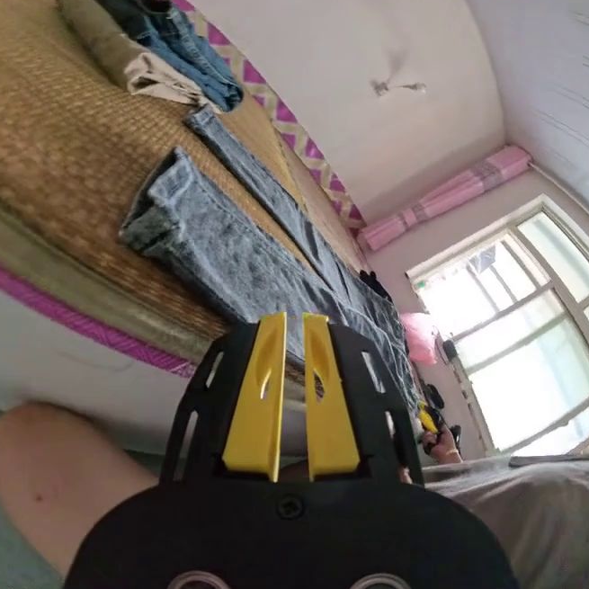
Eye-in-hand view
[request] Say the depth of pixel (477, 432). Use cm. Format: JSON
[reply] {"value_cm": 150.7}
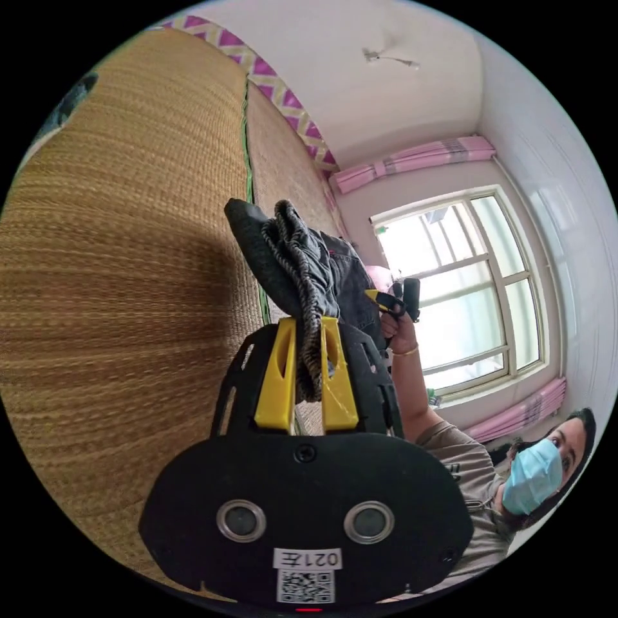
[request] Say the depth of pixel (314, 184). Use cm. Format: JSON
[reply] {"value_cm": 114.0}
